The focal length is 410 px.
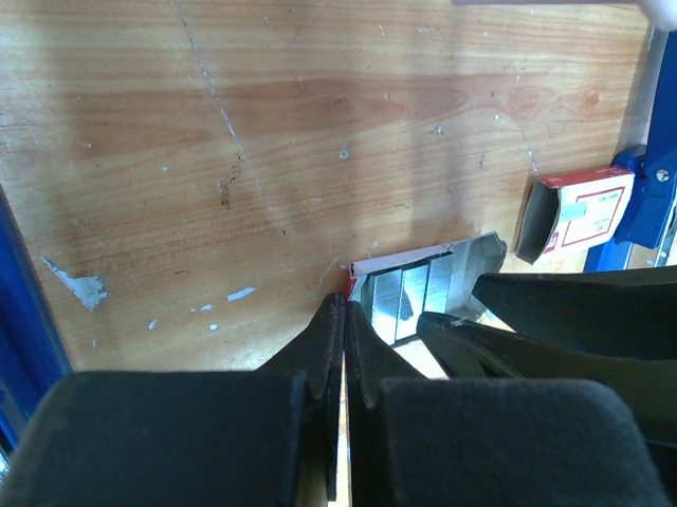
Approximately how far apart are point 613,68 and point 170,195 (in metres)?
0.197

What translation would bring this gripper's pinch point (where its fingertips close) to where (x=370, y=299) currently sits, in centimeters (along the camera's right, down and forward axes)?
(1.0, -0.3, 0.2)

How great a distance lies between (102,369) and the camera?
11.5cm

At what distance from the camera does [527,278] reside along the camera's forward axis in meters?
0.148

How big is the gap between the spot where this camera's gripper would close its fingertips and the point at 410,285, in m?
0.028

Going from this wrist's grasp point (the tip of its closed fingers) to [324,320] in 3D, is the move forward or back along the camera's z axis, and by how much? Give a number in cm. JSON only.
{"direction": "back", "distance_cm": 3.2}

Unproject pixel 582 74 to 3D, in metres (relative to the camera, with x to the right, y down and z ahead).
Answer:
(0.102, -0.079, 0.176)

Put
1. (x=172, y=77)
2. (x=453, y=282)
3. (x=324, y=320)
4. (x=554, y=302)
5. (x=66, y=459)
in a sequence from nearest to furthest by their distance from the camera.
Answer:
(x=66, y=459) < (x=172, y=77) < (x=324, y=320) < (x=554, y=302) < (x=453, y=282)

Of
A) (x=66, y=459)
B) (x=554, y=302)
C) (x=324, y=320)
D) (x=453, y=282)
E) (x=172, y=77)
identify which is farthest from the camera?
(x=453, y=282)

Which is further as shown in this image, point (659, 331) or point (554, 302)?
point (554, 302)

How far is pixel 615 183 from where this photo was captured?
20.2 cm

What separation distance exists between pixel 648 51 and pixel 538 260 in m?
0.113

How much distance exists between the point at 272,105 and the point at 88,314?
74mm

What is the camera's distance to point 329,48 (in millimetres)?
113

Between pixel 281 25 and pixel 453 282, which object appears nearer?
pixel 281 25

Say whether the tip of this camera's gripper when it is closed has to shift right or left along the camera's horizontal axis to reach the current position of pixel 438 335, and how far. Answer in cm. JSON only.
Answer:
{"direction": "right", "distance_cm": 3.3}

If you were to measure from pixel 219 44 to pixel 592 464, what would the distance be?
10.7 cm

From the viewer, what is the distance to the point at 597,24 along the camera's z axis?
0.550 feet

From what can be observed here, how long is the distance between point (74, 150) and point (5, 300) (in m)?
0.036

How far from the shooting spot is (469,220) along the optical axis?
0.174m

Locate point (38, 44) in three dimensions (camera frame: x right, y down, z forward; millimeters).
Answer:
(-61, -43, 82)

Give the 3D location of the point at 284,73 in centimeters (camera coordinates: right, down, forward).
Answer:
(-1.6, -4.9, 10.9)

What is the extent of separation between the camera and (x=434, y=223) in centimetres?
16.3

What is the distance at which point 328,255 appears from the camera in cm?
14.2

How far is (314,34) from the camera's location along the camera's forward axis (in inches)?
4.31

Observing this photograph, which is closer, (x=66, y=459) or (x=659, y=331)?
(x=66, y=459)

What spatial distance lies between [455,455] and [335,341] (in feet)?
0.233
